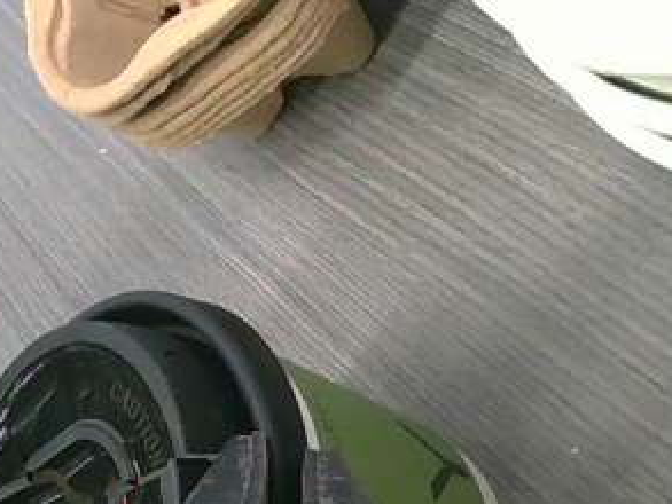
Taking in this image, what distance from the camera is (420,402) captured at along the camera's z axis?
0.260 metres

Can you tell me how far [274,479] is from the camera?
0.459 ft

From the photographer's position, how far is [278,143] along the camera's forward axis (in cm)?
32.3

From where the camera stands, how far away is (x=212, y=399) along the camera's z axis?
0.494ft

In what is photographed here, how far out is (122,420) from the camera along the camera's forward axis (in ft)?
0.517

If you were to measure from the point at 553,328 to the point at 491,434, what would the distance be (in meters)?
0.033

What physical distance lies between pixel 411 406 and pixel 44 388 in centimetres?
12.2

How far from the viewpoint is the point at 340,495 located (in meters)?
0.115

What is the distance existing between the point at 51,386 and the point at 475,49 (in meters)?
0.174

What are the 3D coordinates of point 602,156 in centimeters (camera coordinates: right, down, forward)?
(7.1, -2.5, 25.0)

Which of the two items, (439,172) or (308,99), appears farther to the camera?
(308,99)

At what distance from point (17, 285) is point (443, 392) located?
0.225 m

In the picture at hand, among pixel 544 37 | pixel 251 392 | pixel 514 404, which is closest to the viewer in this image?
pixel 544 37

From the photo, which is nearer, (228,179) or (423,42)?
(423,42)

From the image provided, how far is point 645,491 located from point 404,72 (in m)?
0.152

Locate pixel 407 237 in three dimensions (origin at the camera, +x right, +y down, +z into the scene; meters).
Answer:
(0.022, -0.004, 0.280)

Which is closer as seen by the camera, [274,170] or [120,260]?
[274,170]

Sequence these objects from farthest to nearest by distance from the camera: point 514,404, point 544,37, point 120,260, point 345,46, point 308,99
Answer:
1. point 120,260
2. point 308,99
3. point 345,46
4. point 514,404
5. point 544,37

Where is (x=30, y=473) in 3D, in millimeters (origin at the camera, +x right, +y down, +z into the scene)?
(-60, 43, 169)

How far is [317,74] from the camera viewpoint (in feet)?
1.057

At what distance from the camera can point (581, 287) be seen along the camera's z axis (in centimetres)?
24.2

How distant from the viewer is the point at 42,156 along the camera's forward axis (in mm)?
411

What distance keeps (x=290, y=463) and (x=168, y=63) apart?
0.477 ft
